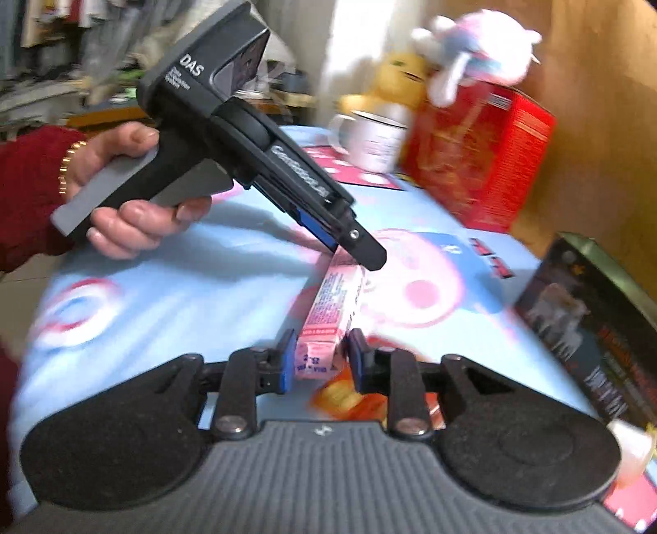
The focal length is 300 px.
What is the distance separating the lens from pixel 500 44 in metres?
0.298

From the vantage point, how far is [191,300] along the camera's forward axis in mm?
188

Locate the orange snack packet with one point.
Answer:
(348, 395)

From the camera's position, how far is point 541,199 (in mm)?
383

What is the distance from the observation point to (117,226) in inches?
6.20

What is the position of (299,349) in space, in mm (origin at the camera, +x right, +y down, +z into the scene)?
(-9, 38, 129)

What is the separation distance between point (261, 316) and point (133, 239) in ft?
0.315

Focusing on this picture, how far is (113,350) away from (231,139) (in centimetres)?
13.6

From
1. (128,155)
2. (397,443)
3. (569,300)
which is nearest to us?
(397,443)

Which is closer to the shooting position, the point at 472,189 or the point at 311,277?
the point at 311,277

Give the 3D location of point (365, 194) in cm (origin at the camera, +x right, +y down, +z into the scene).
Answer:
(5.7, -8.6, 38.5)

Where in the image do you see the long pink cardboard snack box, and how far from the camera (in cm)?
(328, 312), 14.8 cm

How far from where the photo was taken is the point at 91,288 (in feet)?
0.571

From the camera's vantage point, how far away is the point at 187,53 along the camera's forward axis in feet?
0.444

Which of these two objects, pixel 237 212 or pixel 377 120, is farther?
pixel 377 120

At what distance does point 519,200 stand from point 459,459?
1.529 ft

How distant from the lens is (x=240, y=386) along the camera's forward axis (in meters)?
0.073

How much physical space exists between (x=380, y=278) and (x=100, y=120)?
77.0cm

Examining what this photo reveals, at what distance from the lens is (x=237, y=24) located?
5.49 inches
